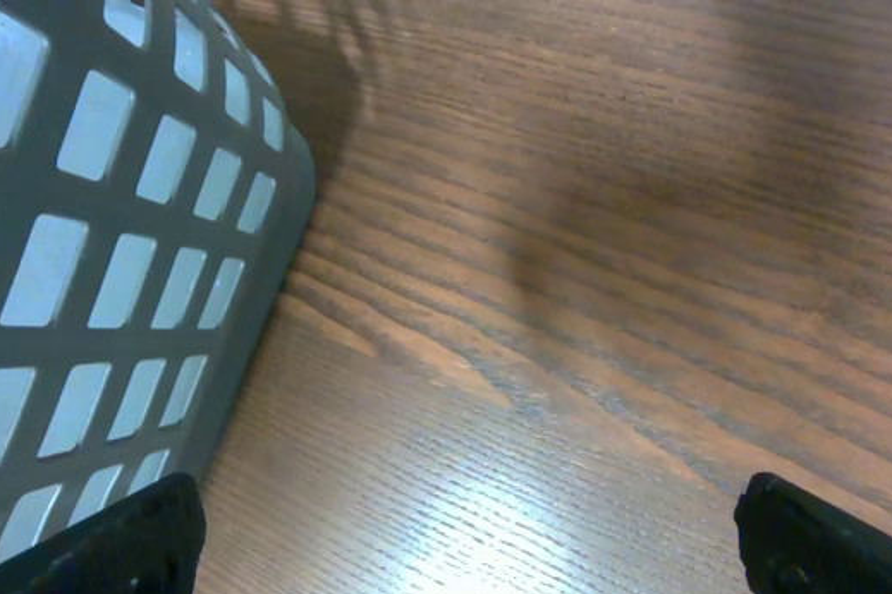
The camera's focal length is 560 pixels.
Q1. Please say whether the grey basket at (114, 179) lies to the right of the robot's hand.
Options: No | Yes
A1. No

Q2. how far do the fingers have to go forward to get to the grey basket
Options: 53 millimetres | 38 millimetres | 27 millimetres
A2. 53 millimetres

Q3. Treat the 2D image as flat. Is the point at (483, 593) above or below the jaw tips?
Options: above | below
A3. below

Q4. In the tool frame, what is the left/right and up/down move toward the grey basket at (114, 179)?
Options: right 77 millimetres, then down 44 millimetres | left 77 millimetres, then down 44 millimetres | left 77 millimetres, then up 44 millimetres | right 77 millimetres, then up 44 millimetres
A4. left 77 millimetres, then up 44 millimetres

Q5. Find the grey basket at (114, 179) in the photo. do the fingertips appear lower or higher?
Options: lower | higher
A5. lower

